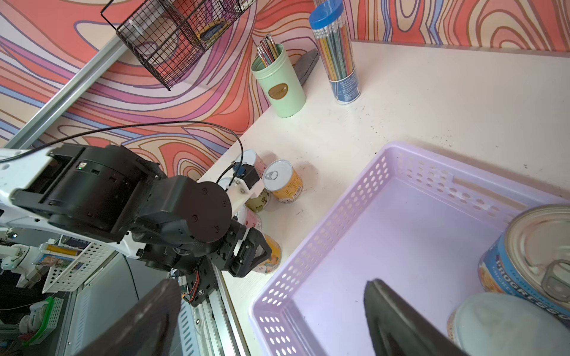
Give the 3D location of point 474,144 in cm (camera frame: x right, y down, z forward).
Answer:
(33.7, -5.2, 33.7)

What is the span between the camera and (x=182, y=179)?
0.630 feet

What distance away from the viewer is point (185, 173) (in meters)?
0.722

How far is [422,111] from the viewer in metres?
0.413

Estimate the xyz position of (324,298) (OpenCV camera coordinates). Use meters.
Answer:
(0.082, 0.187, 0.329)

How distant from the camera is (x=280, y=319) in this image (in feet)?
1.098

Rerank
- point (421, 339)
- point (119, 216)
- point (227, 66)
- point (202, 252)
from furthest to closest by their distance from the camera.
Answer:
point (227, 66)
point (202, 252)
point (119, 216)
point (421, 339)

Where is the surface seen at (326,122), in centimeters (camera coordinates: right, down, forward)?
(13.8, -13.7, 53.5)

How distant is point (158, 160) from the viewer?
660 mm

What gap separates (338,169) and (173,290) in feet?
1.331

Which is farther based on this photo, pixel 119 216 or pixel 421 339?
pixel 119 216

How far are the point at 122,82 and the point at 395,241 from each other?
2.352ft

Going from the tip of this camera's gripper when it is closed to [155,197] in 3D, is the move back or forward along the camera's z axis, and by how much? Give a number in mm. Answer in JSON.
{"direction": "forward", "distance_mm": 103}

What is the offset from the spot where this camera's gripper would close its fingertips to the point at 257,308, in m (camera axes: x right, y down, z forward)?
(-0.028, 0.138, 0.213)

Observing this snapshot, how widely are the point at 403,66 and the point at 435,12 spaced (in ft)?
0.382

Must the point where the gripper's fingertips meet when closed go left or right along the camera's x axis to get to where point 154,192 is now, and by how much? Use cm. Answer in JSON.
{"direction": "left", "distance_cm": 12.5}

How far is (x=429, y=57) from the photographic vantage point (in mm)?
475

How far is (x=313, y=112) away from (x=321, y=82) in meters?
0.126

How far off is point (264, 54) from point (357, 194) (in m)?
0.438

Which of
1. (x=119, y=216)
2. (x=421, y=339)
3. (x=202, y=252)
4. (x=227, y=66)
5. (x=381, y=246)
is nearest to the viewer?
(x=421, y=339)

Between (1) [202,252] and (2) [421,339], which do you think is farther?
(1) [202,252]

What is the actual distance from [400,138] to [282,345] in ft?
1.339

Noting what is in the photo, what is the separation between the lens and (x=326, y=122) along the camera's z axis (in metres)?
0.535

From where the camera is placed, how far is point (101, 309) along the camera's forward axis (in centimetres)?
59.9

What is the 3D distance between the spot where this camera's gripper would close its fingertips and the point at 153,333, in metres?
0.051

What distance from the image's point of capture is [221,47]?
24.07 inches
